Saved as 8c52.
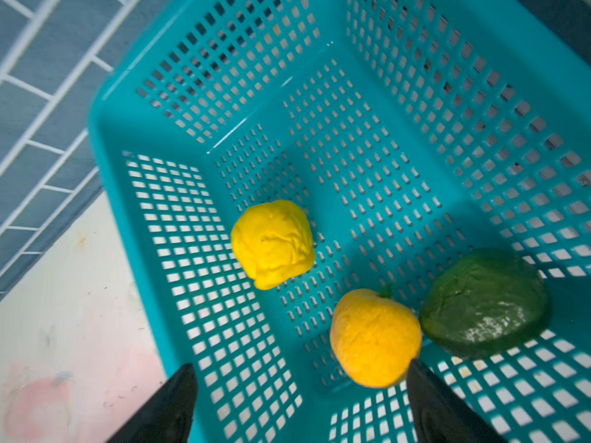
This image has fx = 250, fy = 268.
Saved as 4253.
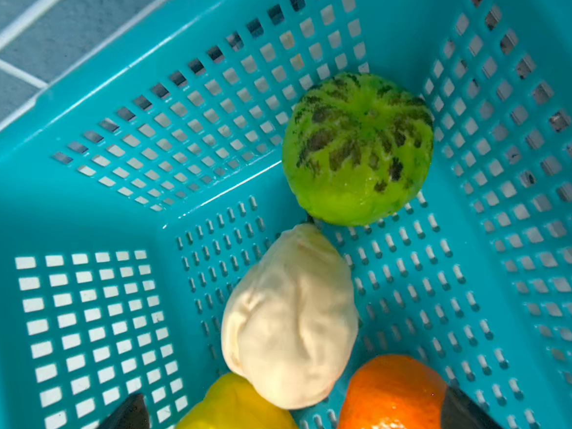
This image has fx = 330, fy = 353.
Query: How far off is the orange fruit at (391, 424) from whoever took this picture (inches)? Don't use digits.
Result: six inches
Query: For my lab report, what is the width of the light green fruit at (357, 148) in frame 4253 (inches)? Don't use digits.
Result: three inches
